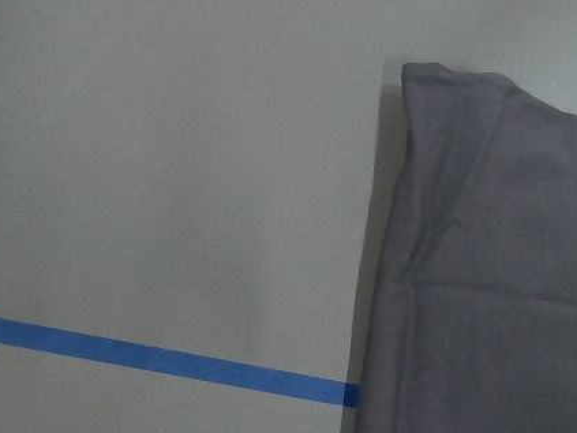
the shirt at (534, 348) camera range: 28.5 cm
range the shirt at (534, 348) to the spot at (405, 146): 11.1 cm
camera range to the spot at (405, 146): 31.0 cm
